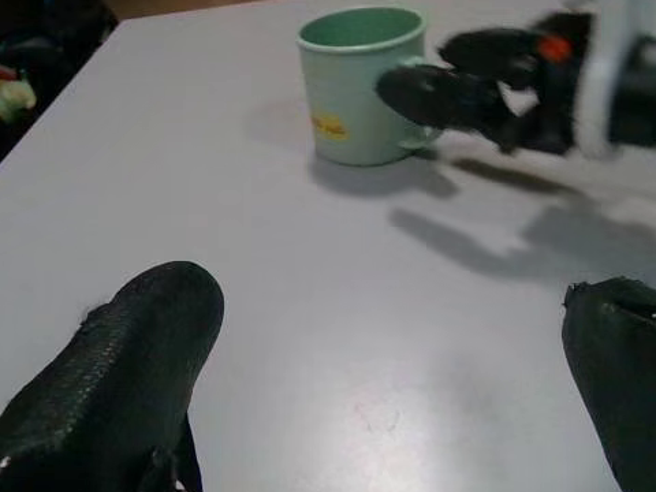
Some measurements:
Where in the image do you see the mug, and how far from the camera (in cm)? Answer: 358,85, 33 cm
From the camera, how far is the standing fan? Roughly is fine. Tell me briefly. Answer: I don't see any standing fan in this image.
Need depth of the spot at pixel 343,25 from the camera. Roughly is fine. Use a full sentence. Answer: The picture puts the spot at pixel 343,25 at a depth of 37 cm.
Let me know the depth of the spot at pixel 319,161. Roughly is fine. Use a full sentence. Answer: The spot at pixel 319,161 is at a depth of 38 cm.
